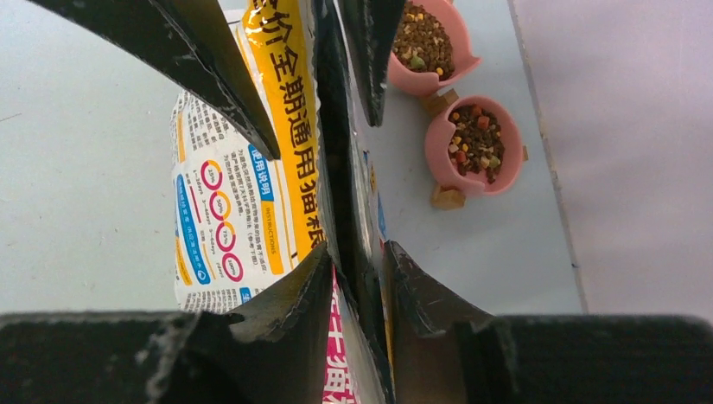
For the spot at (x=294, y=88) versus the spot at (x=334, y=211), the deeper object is the spot at (x=294, y=88).
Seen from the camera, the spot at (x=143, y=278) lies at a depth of 14 inches.
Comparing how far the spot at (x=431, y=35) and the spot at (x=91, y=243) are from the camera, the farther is the spot at (x=431, y=35).
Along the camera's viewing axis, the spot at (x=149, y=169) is 14 inches out.
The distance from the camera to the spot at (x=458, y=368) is 2 inches.
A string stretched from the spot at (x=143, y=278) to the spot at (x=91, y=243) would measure 2 inches.
